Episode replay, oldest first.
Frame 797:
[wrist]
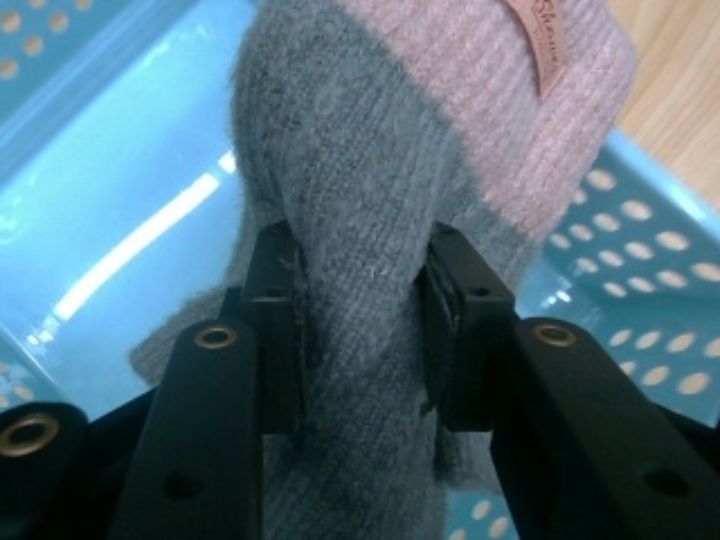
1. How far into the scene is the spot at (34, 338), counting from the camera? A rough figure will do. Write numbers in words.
twenty centimetres
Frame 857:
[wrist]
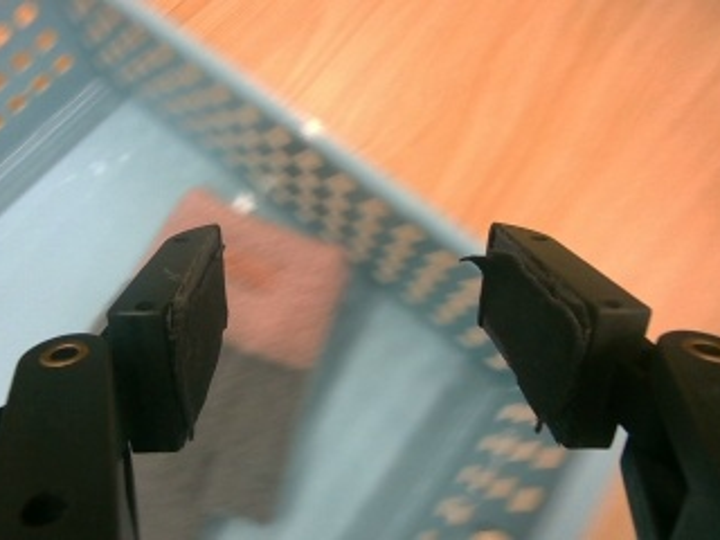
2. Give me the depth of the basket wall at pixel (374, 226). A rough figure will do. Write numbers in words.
nineteen centimetres
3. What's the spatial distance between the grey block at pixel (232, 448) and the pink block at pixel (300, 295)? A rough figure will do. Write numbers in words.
seven centimetres
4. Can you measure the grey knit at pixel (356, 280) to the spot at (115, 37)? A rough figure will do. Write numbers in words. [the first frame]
twenty centimetres
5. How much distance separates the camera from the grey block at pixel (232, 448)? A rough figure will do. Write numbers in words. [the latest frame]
twenty-one centimetres
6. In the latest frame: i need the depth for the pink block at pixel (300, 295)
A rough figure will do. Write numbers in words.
twenty-three centimetres
